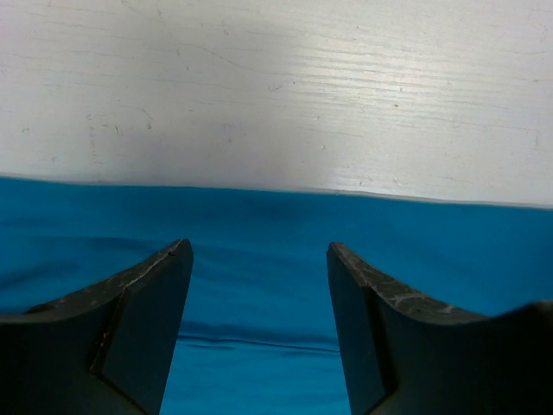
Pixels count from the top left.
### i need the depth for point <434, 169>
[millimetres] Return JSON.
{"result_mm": 187}

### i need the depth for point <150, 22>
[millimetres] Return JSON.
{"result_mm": 164}

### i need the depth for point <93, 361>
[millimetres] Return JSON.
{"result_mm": 71}

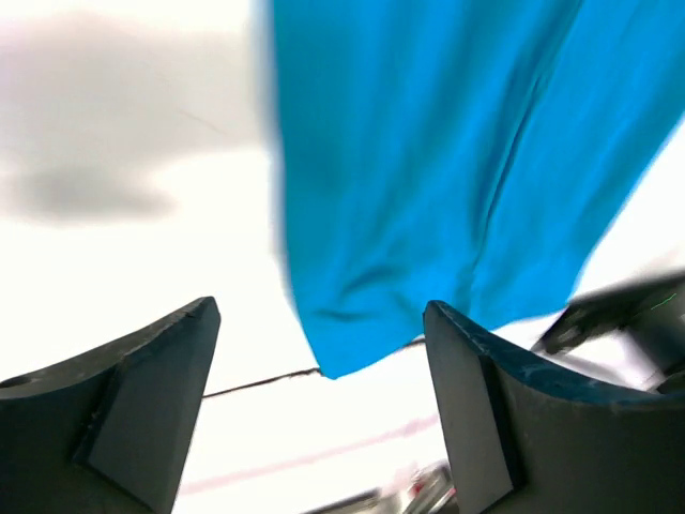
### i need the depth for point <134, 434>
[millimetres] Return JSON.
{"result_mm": 89}

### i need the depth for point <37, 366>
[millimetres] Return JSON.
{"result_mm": 214}

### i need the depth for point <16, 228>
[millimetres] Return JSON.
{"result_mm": 153}

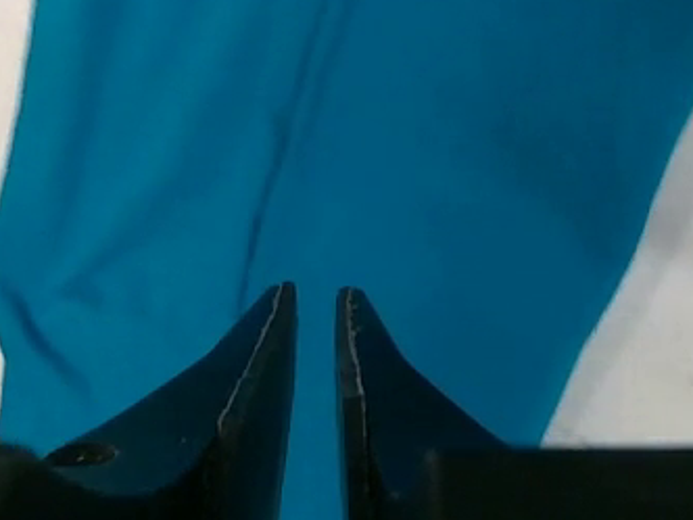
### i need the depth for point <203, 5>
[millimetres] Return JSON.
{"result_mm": 228}

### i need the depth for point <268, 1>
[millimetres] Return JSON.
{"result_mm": 217}

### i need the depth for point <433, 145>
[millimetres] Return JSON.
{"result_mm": 210}

